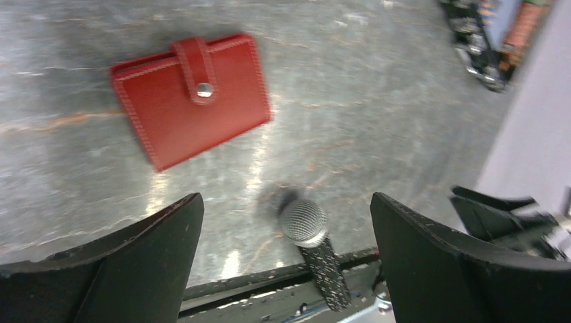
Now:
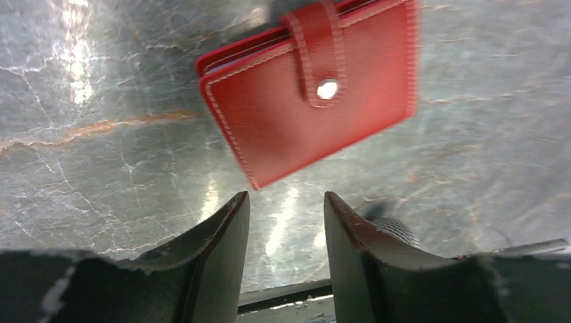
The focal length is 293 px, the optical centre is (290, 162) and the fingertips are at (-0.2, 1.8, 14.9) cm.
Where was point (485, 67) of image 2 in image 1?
[336, 83]
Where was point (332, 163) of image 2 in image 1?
[247, 153]
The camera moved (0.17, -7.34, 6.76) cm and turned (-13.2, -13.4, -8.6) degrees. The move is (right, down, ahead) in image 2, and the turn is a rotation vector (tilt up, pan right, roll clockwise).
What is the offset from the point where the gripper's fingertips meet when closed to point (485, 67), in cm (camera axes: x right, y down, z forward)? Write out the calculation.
Match in image 1: (336, 83)
Lens distortion: small
Without the rotation = (336, 83) rotated by (13.2, 13.4, 8.6) degrees = (438, 10)
Shift in y = 10 - 67 = -57 px
Pixels from centre = 10 - 162 = -152 px
Depth = (focal length * move down - pixels from centre * move ahead) / shift = (293 * (-7.34) - (-152) * 6.76) / (-57) = (-2150.62 - (-1027.52)) / (-57) = -1123.1 / (-57) = 19.7 cm
Right of the camera ≈ 13.4 cm
Down from the camera ≈ -6.5 cm
From the fingertips = (right, down, depth) - fingertips = (13.4, -6.5, 19.7) - (-0.2, 1.8, 14.9) = (13.6, -8.3, 4.8) cm
Between the fingers? no
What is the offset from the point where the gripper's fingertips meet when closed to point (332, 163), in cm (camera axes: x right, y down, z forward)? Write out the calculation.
Match in image 1: (247, 153)
Lens distortion: small
Without the rotation = (247, 153) rotated by (13.2, 13.4, 8.6) degrees = (323, 83)
Shift in y = 83 - 163 = -80 px
Pixels from centre = 83 - 162 = -79 px
Depth = (focal length * move down - pixels from centre * move ahead) / shift = (293 * (-7.34) - (-79) * 6.76) / (-80) = (-2150.62 - (-534.04)) / (-80) = -1616.58 / (-80) = 20.2 cm
Right of the camera = (x - centre x) * depth / focal length = (332 - 290) * 20.2 / 293 = 2.9 cm
Down from the camera = (y - centre y) * depth / focal length = (163 - 162) * 20.2 / 293 = 0.1 cm
From the fingertips = (right, down, depth) - fingertips = (2.9, 0.1, 20.2) - (-0.2, 1.8, 14.9) = (3.1, -1.7, 5.3) cm
Between the fingers? no
